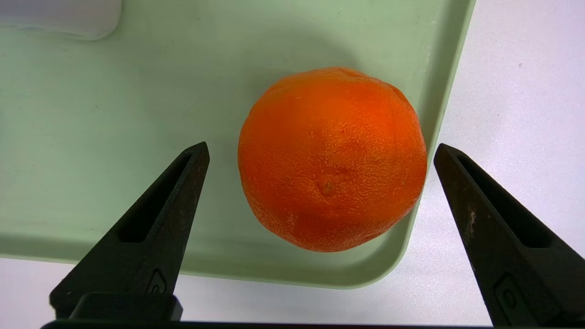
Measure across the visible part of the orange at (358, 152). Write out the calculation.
True size: about 6.4 cm
Opposite edges: (241, 182), (422, 136)
Apparent size = sqrt((422 - 241)^2 + (182 - 136)^2) = 187 px
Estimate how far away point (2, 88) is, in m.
0.149
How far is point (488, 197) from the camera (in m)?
0.090
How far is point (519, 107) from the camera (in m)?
0.158
